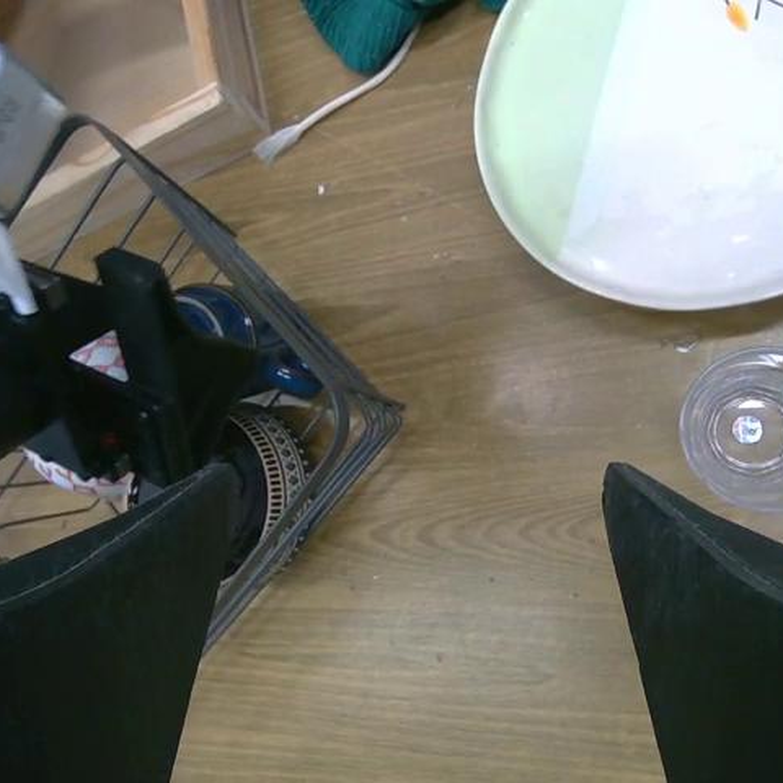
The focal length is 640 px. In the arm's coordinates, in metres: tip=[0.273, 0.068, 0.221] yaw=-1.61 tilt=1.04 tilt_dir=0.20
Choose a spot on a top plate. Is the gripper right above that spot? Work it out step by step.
Top plate: pixel (687, 154)
Where the gripper would land: (578, 474)
Error right in the image ≈ 0.063 m
Error up in the image ≈ 0.140 m
Image right, in the arm's axes = (cos(yaw), sin(yaw)) = (cos(-1.61), sin(-1.61)) = (-0.039, -0.999)
Image up, in the arm's axes = (-sin(yaw), cos(yaw)) = (0.999, -0.039)
Move = error right * image right + error up * image up = 0.063 * (-0.039, -0.999) + 0.140 * (0.999, -0.039) = (0.137, -0.068) m
New position = tip + move = (0.273, 0.068) + (0.137, -0.068) = (0.410, 0.000) m
Distance to move = sqrt(0.137^2 + (-0.068)^2) = 0.153 m
Lined up (within 0.02 m)? 0.153 >= 0.02, so no
